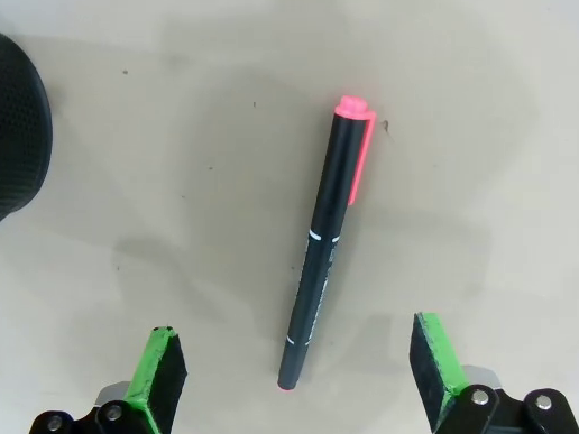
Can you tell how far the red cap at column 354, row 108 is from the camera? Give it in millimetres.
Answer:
Roughly 121 mm from the viewpoint.
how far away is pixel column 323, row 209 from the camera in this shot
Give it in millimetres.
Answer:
It's roughly 135 mm from the lens.
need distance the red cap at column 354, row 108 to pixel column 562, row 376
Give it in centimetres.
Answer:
About 19.9 cm, straight-line.
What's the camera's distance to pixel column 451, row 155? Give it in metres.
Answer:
Roughly 0.133 m.
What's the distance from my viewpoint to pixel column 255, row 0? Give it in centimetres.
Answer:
Somewhere near 11.3 cm.
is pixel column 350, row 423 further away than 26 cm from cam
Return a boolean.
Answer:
false
